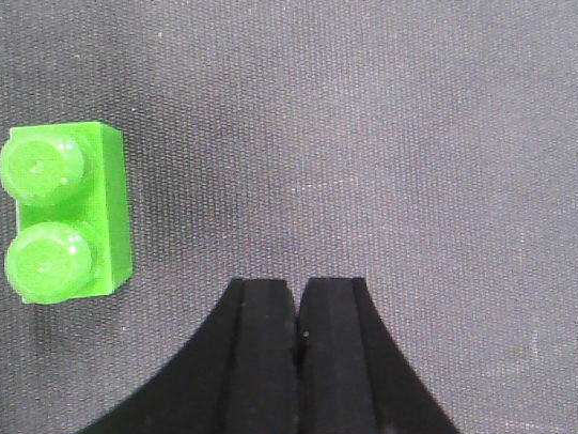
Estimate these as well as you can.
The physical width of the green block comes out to 4 centimeters.
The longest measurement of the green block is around 6 centimeters.
